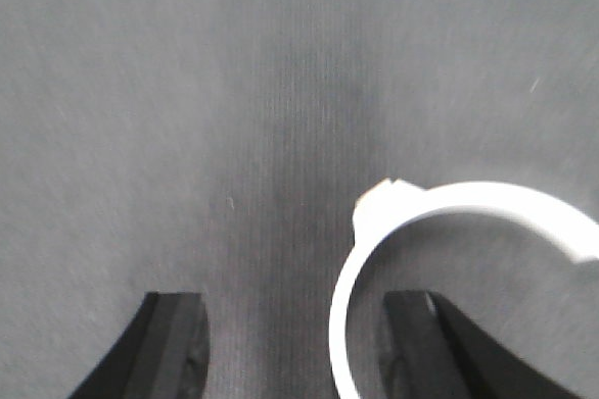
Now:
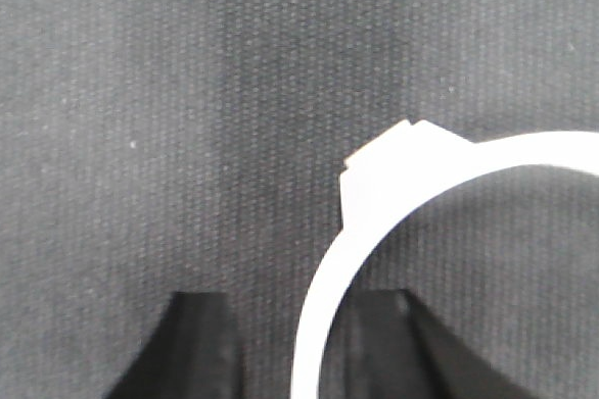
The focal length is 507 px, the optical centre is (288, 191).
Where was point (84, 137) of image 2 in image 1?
[227, 197]
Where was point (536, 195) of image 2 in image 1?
[481, 226]
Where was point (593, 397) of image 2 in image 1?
[526, 345]
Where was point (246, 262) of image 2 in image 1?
[317, 266]
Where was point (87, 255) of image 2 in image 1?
[227, 263]
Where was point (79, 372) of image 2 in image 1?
[220, 332]
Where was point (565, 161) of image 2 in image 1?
[496, 207]
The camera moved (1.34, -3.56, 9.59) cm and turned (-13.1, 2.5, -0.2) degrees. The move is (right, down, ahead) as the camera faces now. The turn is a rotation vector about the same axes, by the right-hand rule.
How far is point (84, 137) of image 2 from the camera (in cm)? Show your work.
Same point in image 1: (227, 197)
Lens distortion: small
With the camera's turn undone = (227, 197) rotated by (13.1, -2.5, 0.2) degrees = (203, 79)
Parallax in x = 203 - 84 = 119 px
Pixels from centre = 203 - 288 = -85 px
Depth = (focal length * move right - pixels from centre * move ahead) / parallax = (507 * 1.34 - (-85) * 9.59) / 119 = (679.38 - (-815.15)) / 119 = 1494.53 / 119 = 12.6 cm
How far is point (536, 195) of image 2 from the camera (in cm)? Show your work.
Same point in image 1: (481, 226)
Lens distortion: small
With the camera's turn undone = (481, 226) rotated by (13.1, -2.5, 0.2) degrees = (458, 110)
Parallax in y = 110 - 195 = -85 px
Pixels from centre = 110 - 191 = -81 px
Depth = (focal length * move down - pixels from centre * move ahead) / parallax = (507 * (-3.56) - (-81) * 9.59) / (-85) = (-1804.92 - (-776.79)) / (-85) = -1028.13 / (-85) = 12.1 cm
